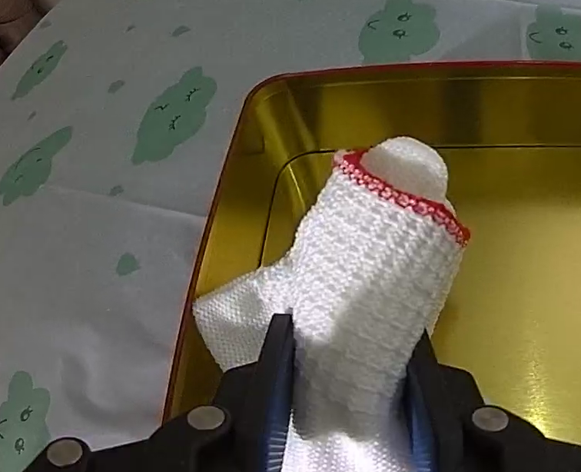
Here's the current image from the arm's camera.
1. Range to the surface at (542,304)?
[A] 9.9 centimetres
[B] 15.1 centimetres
[B]
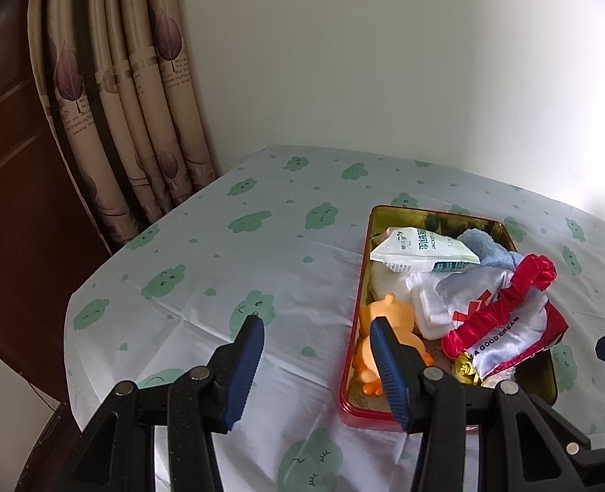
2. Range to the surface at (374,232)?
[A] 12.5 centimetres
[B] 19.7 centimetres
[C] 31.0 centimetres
[C]
